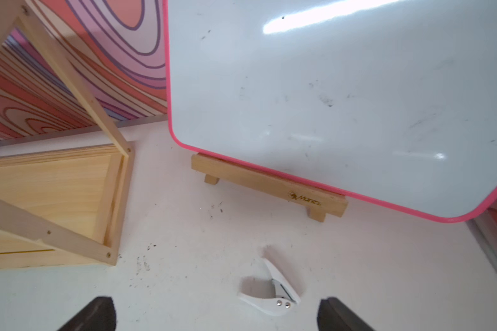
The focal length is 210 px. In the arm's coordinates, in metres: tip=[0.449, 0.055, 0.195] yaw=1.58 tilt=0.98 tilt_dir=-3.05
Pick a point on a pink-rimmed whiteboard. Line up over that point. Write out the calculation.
Pink-rimmed whiteboard: at (337, 98)
Going straight down, the gripper lands at: (240, 315)
Offset right in the image ≈ 0.108 m
Offset up in the image ≈ 0.170 m
Image right, in the arm's axes = (cos(yaw), sin(yaw)) = (cos(1.58), sin(1.58)) = (-0.009, 1.000)
Image up, in the arm's axes = (-sin(yaw), cos(yaw)) = (-1.000, -0.009)
Move = offset right × image right + offset up × image up = 0.108 × (-0.009, 1.000) + 0.170 × (-1.000, -0.009) = (-0.171, 0.106) m
New position = tip + move = (0.449, 0.055) + (-0.171, 0.106) = (0.278, 0.161) m
Length of the move = √((-0.171)² + 0.106²) = 0.201 m
Lined up before moving (within 0.02 m)? 0.201 ≥ 0.02, so no
